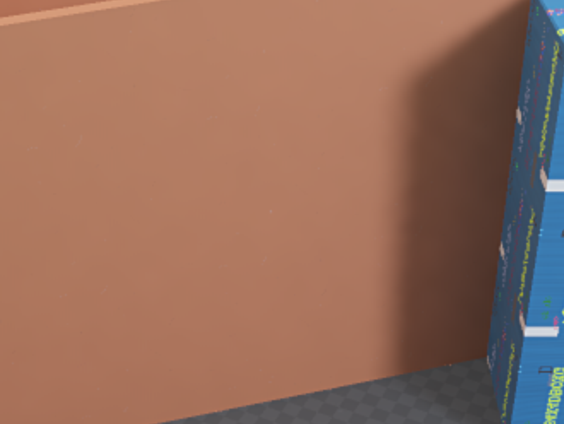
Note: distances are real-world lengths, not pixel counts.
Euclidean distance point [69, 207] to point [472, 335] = 22.9 cm
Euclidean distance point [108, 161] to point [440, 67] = 14.8 cm
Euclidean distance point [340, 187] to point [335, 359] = 10.3 cm
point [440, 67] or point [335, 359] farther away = point [335, 359]
